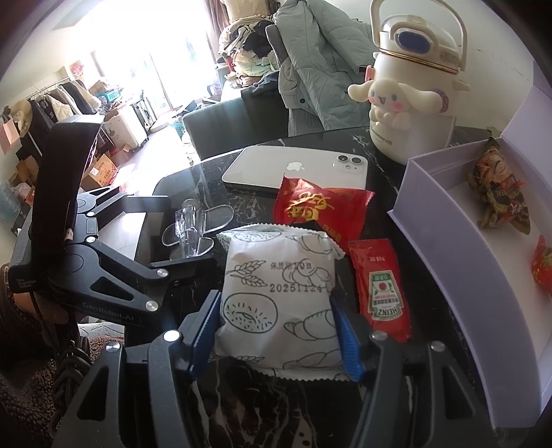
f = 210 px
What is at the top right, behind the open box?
It is a white container with a handle and a plush character on its front.
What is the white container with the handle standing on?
The dark table.
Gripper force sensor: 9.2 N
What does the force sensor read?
9.2 N
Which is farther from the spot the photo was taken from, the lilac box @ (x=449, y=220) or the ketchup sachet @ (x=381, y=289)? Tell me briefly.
The ketchup sachet, I'd say.
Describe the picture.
A robot gripper reaches toward a printed packet on a dark marble-patterned table, with red packets, an open box and other items around it and clothes in the background.
